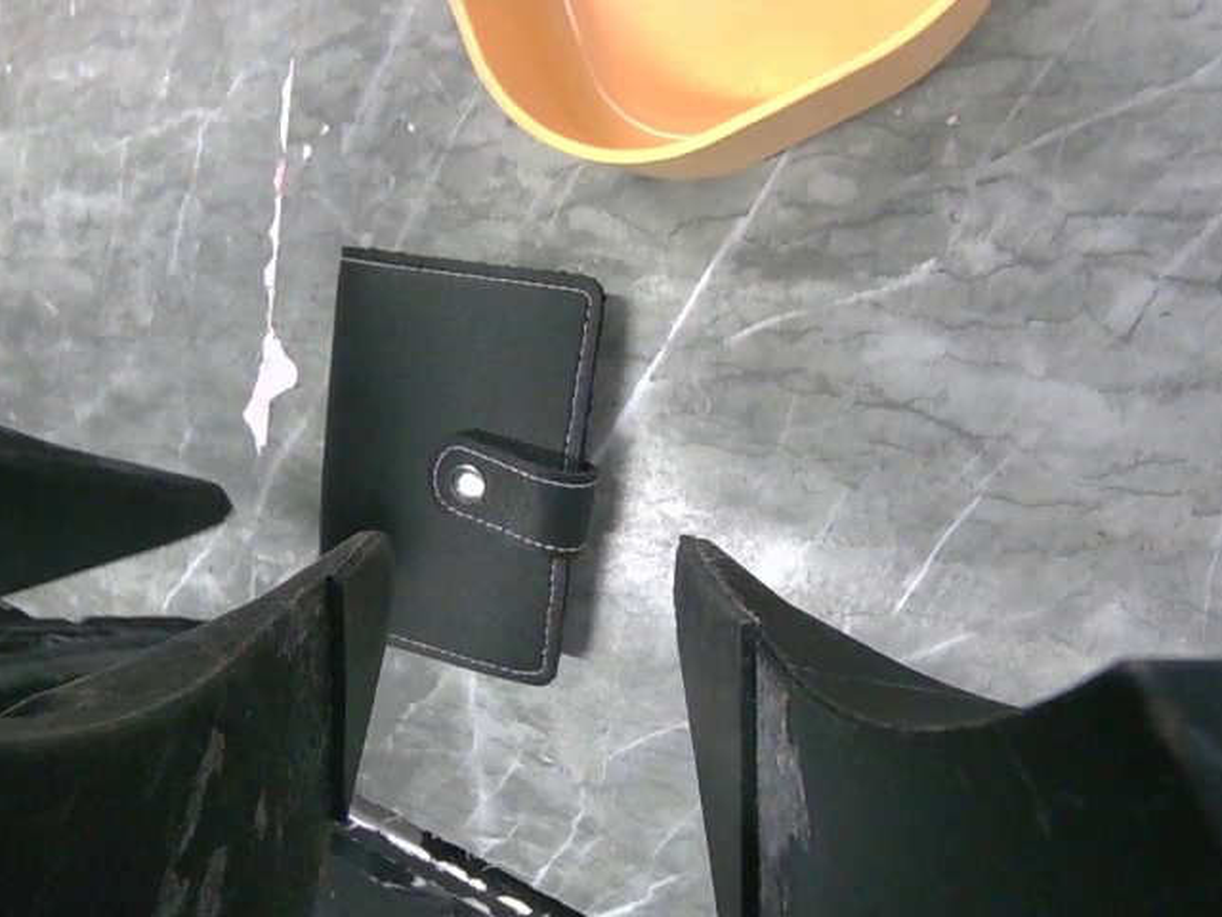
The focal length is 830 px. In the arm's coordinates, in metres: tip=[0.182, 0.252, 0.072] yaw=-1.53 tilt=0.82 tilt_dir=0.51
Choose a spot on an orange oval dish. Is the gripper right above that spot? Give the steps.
Orange oval dish: at (669, 86)
Where the gripper would land: (653, 492)
Gap right in the picture ~ 0.005 m
Gap up in the picture ~ 0.094 m
Picture right, in the arm's axes = (cos(yaw), sin(yaw)) = (cos(-1.53), sin(-1.53)) = (0.041, -0.999)
Picture up, in the arm's axes = (-sin(yaw), cos(yaw)) = (0.999, 0.041)
Move = gap right * picture right + gap up * picture up = 0.005 * (0.041, -0.999) + 0.094 * (0.999, 0.041) = (0.094, -0.001) m
New position = tip + move = (0.182, 0.252) + (0.094, -0.001) = (0.276, 0.251) m
Length of the move = sqrt(0.094**2 + (-0.001)**2) = 0.094 m
Lined up (within 0.02 m)? 0.094 >= 0.02, so no
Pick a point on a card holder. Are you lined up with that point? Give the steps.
Card holder: at (461, 472)
Where the gripper would land: (653, 492)
Gap right in the picture ~ -0.044 m
Gap up in the picture ~ 0.006 m
Picture right, in the arm's axes = (cos(yaw), sin(yaw)) = (cos(-1.53), sin(-1.53)) = (0.041, -0.999)
Picture up, in the arm's axes = (-sin(yaw), cos(yaw)) = (0.999, 0.041)
Move = gap right * picture right + gap up * picture up = -0.044 * (0.041, -0.999) + 0.006 * (0.999, 0.041) = (0.004, 0.044) m
New position = tip + move = (0.182, 0.252) + (0.004, 0.044) = (0.186, 0.296) m
Length of the move = sqrt(0.004**2 + 0.044**2) = 0.044 m
Lined up (within 0.02 m)? 0.044 >= 0.02, so no
